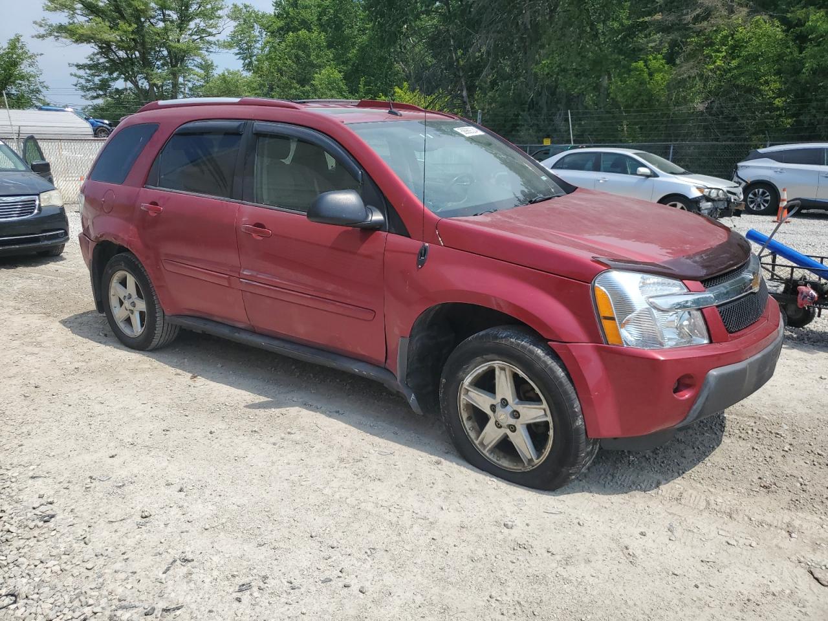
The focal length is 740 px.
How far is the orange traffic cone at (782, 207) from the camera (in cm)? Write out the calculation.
Edges: (785, 188), (778, 222)
Real size ~ 35.1 cm
Size in pixels = sqrt((785 - 778)**2 + (222 - 188)**2) = 35 px
Distance from the camera = focal length * real size / size in pixels = 740 * 35.1 / 35 = 742.1 cm
